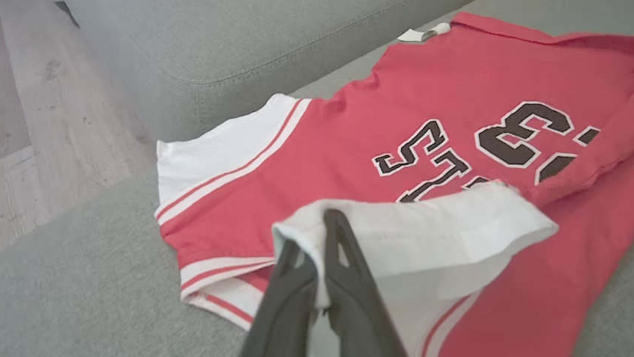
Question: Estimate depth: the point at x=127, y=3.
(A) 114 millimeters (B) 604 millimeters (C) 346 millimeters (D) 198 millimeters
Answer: B

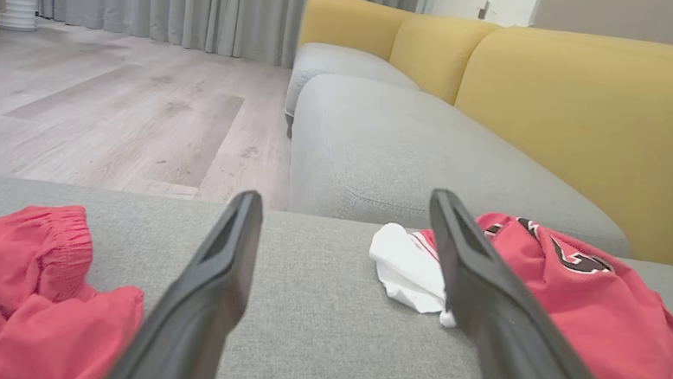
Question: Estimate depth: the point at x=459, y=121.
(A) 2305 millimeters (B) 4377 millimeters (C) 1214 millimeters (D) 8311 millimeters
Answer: C

